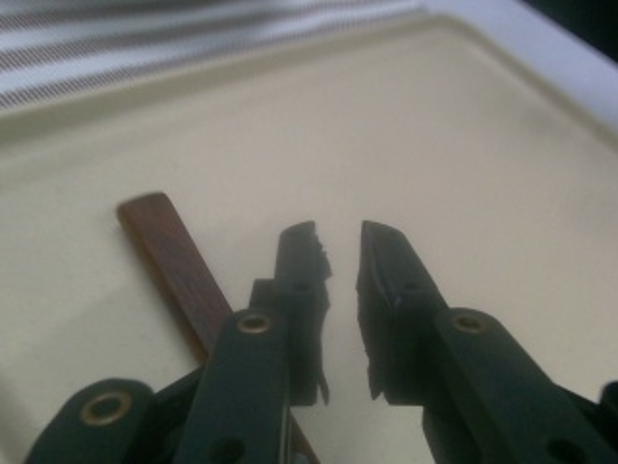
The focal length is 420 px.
- Which of these is closer to the viewer: the point at (545,329) or the point at (350,393)?
- The point at (350,393)
- how far the point at (244,105) from the point at (159,304)
Round it.
- 10 cm
- What's the camera depth reading for the dark wooden handle seen at (168,256)? Round it.
- 13 cm
